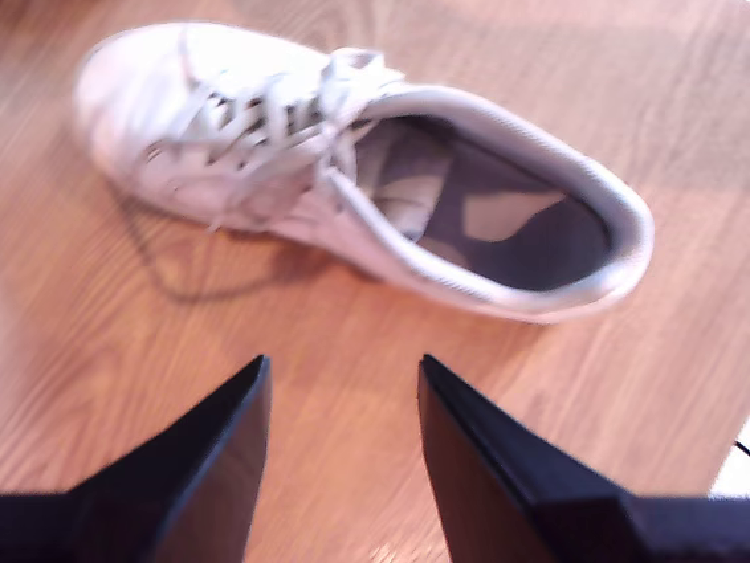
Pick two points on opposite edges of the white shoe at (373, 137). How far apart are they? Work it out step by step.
True size ≈ 8.0 cm
Opposite edges: (335, 254), (395, 71)
Size in pixels = √((395 - 335)² + (254 - 71)²) = 193 px
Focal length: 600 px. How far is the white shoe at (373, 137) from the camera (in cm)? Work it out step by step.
Distance = focal length · true size / size in pixels = 600 · 8.0 / 193 = 24.9 cm
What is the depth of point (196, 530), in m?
0.08
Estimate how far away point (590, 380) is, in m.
0.30
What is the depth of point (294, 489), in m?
0.30
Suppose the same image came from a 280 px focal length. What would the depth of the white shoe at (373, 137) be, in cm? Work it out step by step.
Distance = focal length · true size / size in pixels = 280 · 8.0 / 193 = 11.6 cm
